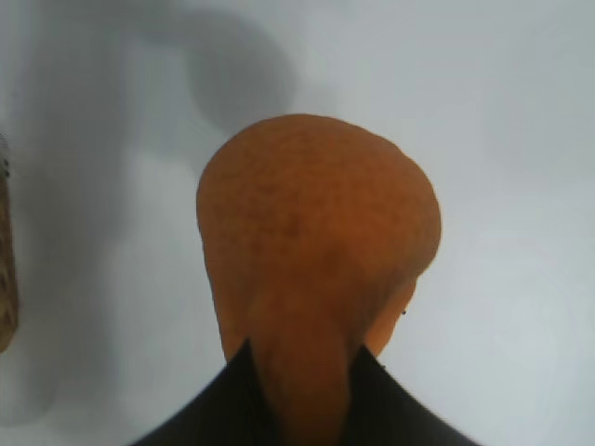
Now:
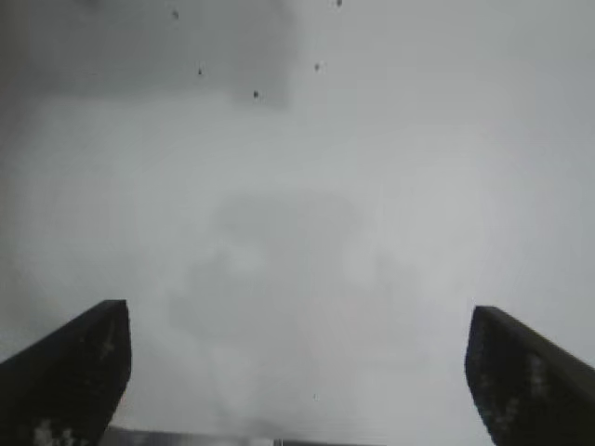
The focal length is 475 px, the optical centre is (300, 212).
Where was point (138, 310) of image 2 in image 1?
out of view
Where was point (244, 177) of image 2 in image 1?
out of view
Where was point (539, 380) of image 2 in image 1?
on the gripper
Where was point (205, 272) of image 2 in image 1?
out of view
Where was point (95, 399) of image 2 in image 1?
on the gripper
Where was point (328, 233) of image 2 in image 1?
out of view
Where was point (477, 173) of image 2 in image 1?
out of view
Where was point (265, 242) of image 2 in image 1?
out of view
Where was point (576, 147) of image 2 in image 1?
out of view
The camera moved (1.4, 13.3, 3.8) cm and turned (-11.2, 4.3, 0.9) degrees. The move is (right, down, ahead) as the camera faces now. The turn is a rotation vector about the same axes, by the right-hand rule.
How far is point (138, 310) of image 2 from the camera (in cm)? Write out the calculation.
Match in image 1: out of view, so can't triangulate
Estimated depth ≈ 31.5 cm
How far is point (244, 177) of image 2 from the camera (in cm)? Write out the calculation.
Match in image 1: out of view, so can't triangulate
Estimated depth ≈ 28.4 cm
